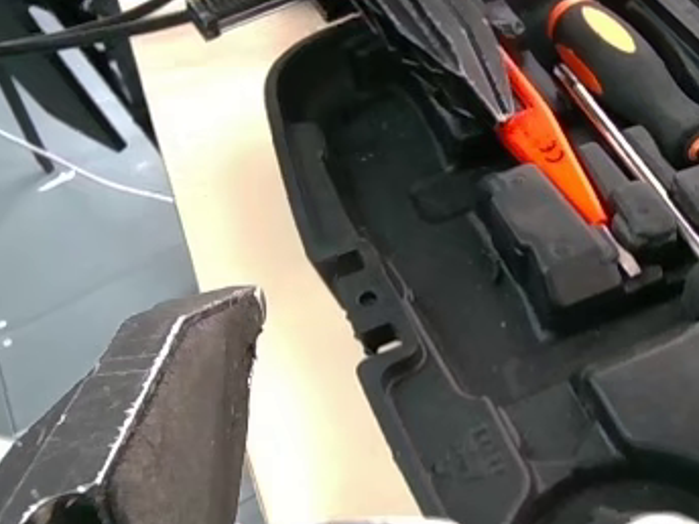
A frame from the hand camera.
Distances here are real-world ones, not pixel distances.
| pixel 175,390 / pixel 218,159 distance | 23 centimetres |
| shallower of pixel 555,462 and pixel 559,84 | pixel 555,462 |
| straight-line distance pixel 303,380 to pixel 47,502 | 17 centimetres |
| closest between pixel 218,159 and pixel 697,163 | pixel 697,163 |
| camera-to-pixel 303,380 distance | 23 centimetres |
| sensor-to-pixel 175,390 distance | 7 centimetres |
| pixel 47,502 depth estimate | 6 centimetres |
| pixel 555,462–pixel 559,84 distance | 14 centimetres |
